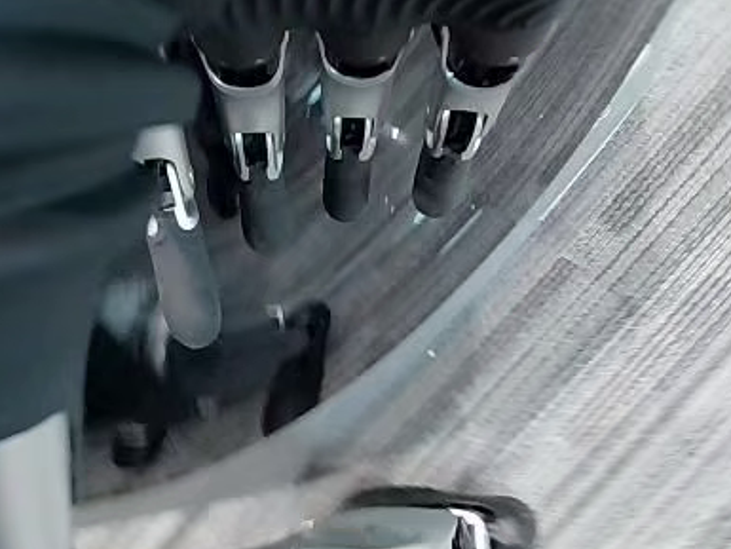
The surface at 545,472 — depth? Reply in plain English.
The camera is separated from the surface at 545,472 by 59.1 cm.
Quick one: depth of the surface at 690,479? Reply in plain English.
In this image, the depth of the surface at 690,479 is roughly 57.4 cm.
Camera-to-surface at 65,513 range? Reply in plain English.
Relative to the camera, the surface at 65,513 sits at a depth of 6.7 cm.
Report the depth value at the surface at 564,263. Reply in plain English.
The surface at 564,263 has a depth from the camera of 62.1 cm.
